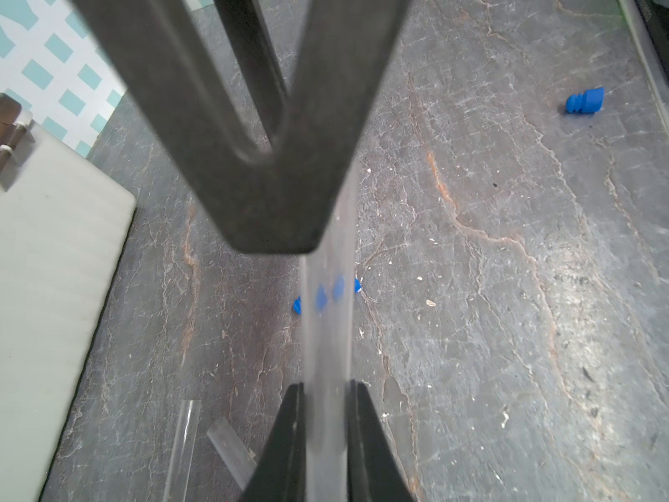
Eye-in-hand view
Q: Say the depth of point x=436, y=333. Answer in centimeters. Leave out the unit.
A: 20.1
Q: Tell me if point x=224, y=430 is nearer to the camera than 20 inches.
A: Yes.
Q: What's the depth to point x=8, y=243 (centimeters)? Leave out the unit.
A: 22.0
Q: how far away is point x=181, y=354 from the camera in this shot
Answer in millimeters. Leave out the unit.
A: 252
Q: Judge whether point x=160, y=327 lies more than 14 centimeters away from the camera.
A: Yes.
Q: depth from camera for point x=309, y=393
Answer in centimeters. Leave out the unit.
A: 7.3
